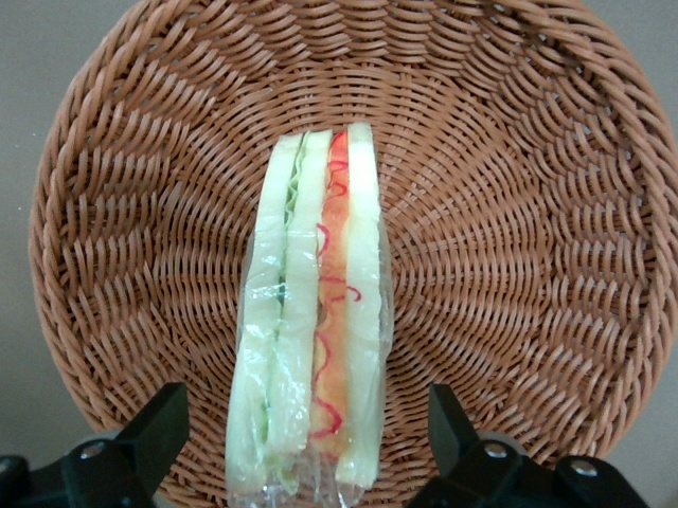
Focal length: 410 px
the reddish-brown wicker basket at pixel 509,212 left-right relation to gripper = right
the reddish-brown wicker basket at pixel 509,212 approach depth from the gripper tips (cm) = 6
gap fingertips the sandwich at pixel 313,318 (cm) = 4
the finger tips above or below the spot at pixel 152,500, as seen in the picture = above
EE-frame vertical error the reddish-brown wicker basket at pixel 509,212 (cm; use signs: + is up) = +7
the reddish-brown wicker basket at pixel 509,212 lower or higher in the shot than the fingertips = higher
